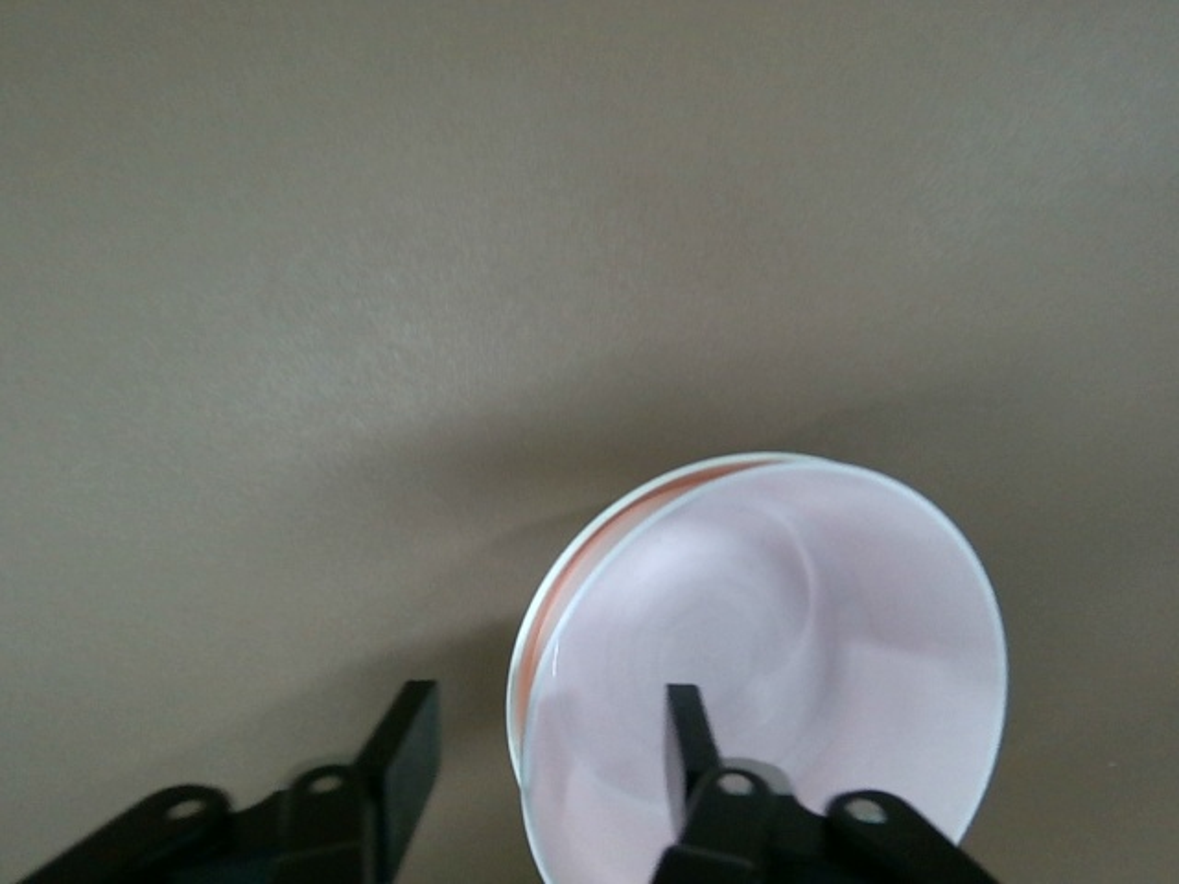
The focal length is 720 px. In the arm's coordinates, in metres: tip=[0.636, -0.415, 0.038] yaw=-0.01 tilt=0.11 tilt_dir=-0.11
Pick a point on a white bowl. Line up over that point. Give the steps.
White bowl: at (520, 667)
Where the gripper would land: (547, 691)
Gap right in the picture: about -0.007 m
Gap up in the picture: about 0.003 m
Picture right, in the arm's axes = (cos(yaw), sin(yaw)) = (cos(-0.01), sin(-0.01)) = (1.000, -0.010)
Picture up, in the arm's axes = (-sin(yaw), cos(yaw)) = (0.010, 1.000)
Move = gap right * picture right + gap up * picture up = -0.007 * (1.000, -0.010) + 0.003 * (0.010, 1.000) = (-0.007, 0.003) m
Target = tip + move = (0.636, -0.415) + (-0.007, 0.003) = (0.629, -0.412) m
Length of the move = sqrt((-0.007)^2 + 0.003^2) = 0.008 m
Lined up before moving (within 0.02 m)? 0.008 < 0.02, so yes
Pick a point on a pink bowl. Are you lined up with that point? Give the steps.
Pink bowl: at (811, 625)
Where the gripper would land: (547, 691)
Gap right in the picture: about 0.080 m
Gap up in the picture: about 0.004 m
Picture right, in the arm's axes = (cos(yaw), sin(yaw)) = (cos(-0.01), sin(-0.01)) = (1.000, -0.010)
Picture up, in the arm's axes = (-sin(yaw), cos(yaw)) = (0.010, 1.000)
Move = gap right * picture right + gap up * picture up = 0.080 * (1.000, -0.010) + 0.004 * (0.010, 1.000) = (0.080, 0.003) m
Target = tip + move = (0.636, -0.415) + (0.080, 0.003) = (0.716, -0.412) m
Length of the move = sqrt(0.080^2 + 0.003^2) = 0.080 m
Lined up (within 0.02 m)? 0.080 >= 0.02, so no
